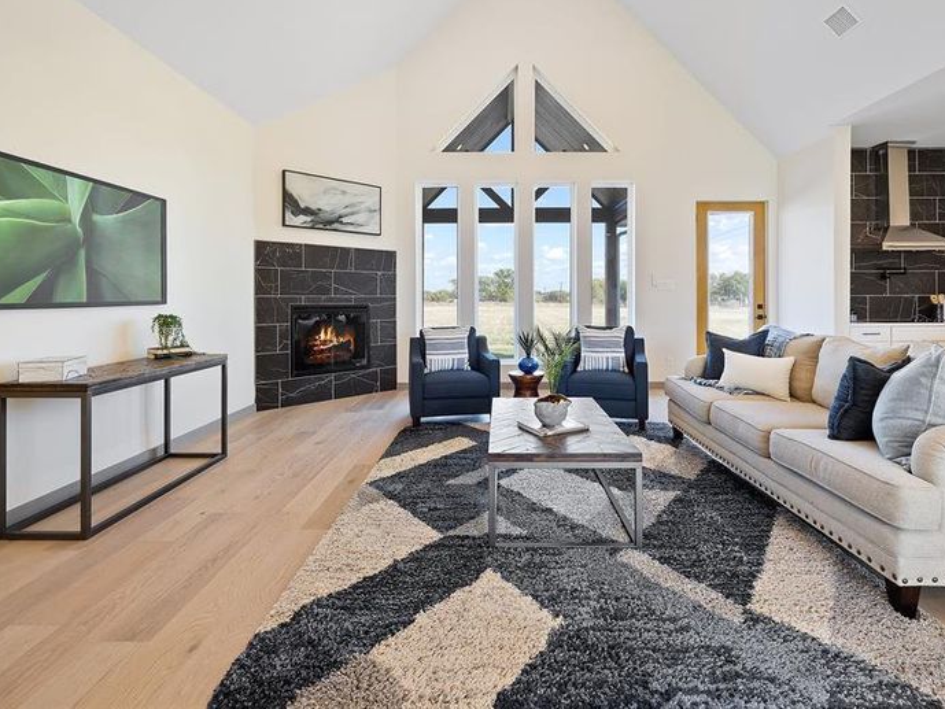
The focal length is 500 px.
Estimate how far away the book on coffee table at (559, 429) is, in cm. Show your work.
Edges: (518, 428), (590, 428)
True size ≈ 37.0 cm
Size in pixels = 590 - 518 = 72 px
Distance = focal length * true size / size in pixels = 500 * 37.0 / 72 = 256.9 cm
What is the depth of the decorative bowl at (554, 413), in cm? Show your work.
Edges: (533, 405), (571, 405)
True size ≈ 19.6 cm
Size in pixels = 571 - 533 = 38 px
Distance = focal length * true size / size in pixels = 500 * 19.6 / 38 = 257.9 cm
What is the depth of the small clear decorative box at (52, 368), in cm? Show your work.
Edges: (15, 371), (89, 366)
True size ≈ 35.0 cm
Size in pixels = sqrt((89 - 15)^2 + (371 - 366)^2) = 74 px
Distance = focal length * true size / size in pixels = 500 * 35.0 / 74 = 236.5 cm
